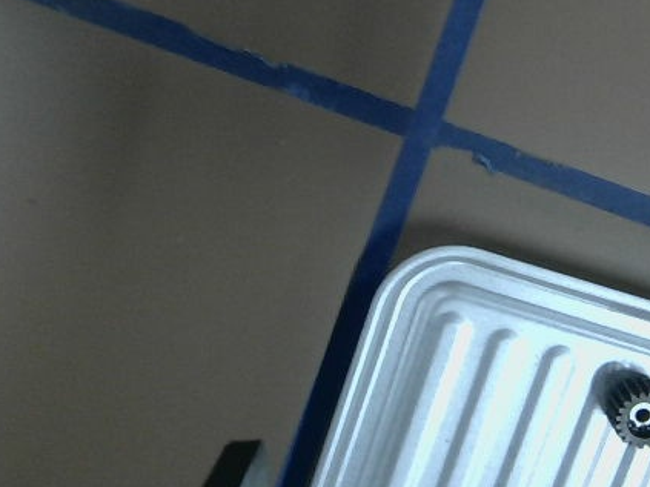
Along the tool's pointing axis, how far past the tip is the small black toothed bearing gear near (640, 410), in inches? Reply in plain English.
The axial distance from the jaws to the small black toothed bearing gear near (640, 410) is 3.2 inches.
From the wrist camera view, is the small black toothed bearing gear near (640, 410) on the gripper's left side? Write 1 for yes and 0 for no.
0
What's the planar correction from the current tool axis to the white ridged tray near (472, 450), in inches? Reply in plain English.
The sideways and vertical offset from the gripper's axis to the white ridged tray near (472, 450) is 0.2 inches right and 1.7 inches down.
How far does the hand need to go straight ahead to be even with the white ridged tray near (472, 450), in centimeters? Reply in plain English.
Only counting the approach direction, the white ridged tray near (472, 450) is forward of the fingertip plane by 8.9 centimeters.
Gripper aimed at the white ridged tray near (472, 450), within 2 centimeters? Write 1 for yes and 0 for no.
0
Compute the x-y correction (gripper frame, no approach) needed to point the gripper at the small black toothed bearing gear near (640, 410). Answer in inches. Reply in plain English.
Aligning the claw with the small black toothed bearing gear near (640, 410) in the tool frame takes 2.4 inches right and 1.0 inches down.
